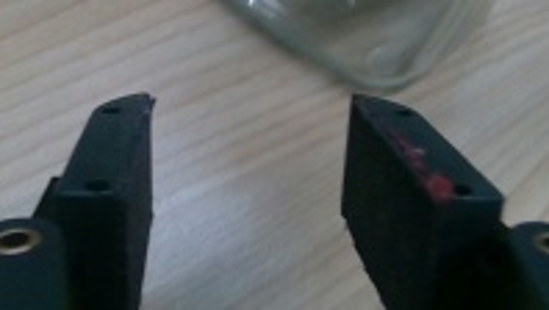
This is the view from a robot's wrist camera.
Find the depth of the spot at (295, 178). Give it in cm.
14.5 centimeters.
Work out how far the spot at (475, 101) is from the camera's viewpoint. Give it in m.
0.169 meters.
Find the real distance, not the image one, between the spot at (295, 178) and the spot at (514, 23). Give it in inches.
3.7 inches.
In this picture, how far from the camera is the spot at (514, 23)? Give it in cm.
19.1 centimeters.
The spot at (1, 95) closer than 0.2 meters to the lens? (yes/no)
Yes.
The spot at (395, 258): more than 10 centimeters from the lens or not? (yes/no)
No.
